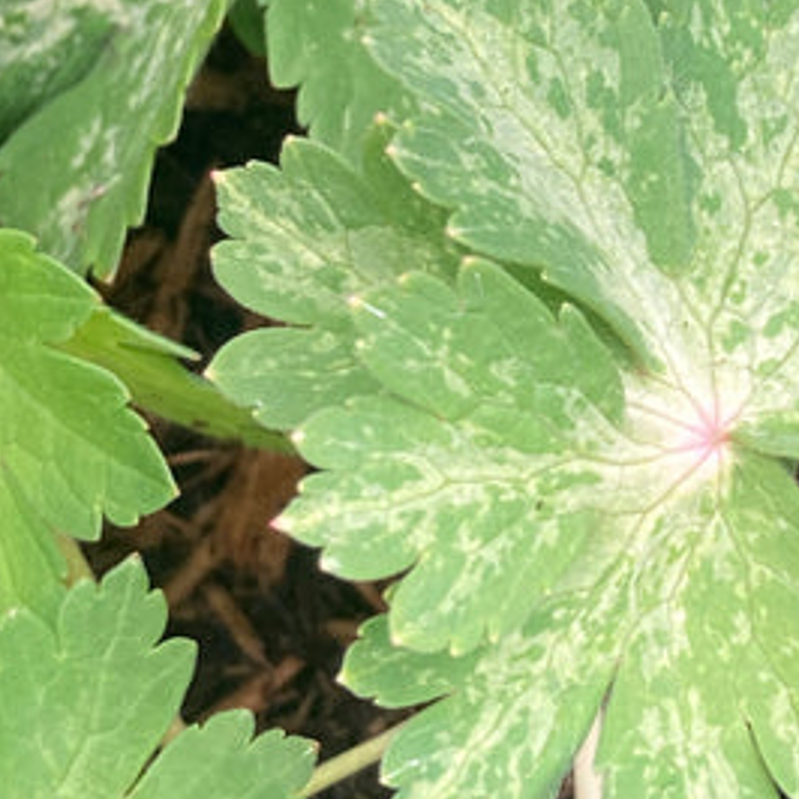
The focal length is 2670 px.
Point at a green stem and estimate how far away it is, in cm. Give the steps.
Pixel: (169, 385)
Edge pixels: (82, 328), (295, 452)
Span in the image = √((295 - 82)² + (452 - 328)²) = 246 px
Actual span ≈ 2.5 cm
Distance = focal length · actual span / span in the image = 2670 · 2.5 / 246 = 27.1 cm
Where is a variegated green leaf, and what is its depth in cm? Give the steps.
Pixel: (316, 265)
Edge pixels: (250, 404), (373, 133)
Span in the image = √((373 - 250)² + (404 - 133)²) = 298 px
Actual span ≈ 2.8 cm
Distance = focal length · actual span / span in the image = 2670 · 2.8 / 298 = 25.1 cm
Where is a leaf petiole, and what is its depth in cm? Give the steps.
Pixel: (349, 761)
Edge pixels: (301, 794), (404, 725)
Span in the image = √((404 - 301)² + (794 - 725)²) = 124 px
Actual span ≈ 1.3 cm
Distance = focal length · actual span / span in the image = 2670 · 1.3 / 124 = 28.0 cm
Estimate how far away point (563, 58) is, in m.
0.252
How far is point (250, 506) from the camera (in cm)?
30.3
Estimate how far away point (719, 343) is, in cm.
25.4
